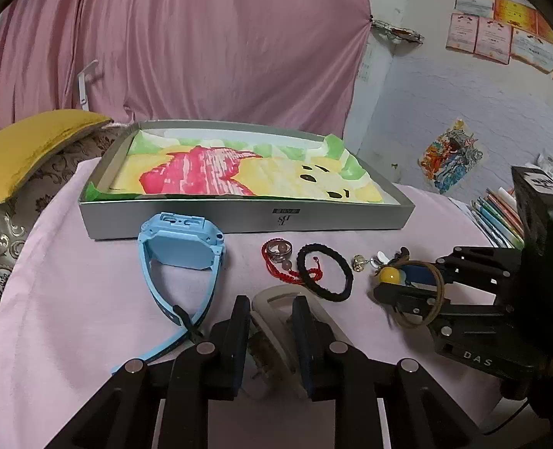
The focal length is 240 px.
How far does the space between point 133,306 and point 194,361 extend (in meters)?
0.08

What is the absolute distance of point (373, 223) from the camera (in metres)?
0.25

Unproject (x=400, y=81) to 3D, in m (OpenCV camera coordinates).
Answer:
(0.764, -0.899, 1.116)

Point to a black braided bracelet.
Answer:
(324,271)

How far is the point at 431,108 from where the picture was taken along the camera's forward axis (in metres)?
0.94

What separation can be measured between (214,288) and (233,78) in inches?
49.31

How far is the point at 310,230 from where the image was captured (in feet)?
0.74

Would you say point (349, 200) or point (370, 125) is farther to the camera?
point (370, 125)

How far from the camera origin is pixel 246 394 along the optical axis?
0.10m

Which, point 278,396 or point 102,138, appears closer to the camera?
point 278,396

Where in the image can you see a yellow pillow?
(24,148)

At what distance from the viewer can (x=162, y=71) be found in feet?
3.10

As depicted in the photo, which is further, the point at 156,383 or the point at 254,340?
the point at 254,340

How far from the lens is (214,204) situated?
6.50 inches

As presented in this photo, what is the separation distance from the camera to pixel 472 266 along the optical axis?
0.14 m

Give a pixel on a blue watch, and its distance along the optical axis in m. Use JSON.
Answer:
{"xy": [181, 245], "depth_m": 0.134}

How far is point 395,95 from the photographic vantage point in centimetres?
117.9

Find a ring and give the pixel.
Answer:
[278,260]

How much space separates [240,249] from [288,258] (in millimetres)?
39

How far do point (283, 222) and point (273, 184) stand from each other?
89mm

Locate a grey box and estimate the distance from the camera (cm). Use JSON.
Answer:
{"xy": [351, 218], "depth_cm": 22.5}

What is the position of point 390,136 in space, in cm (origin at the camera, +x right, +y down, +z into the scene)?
(69.9, -55.2, 126.9)
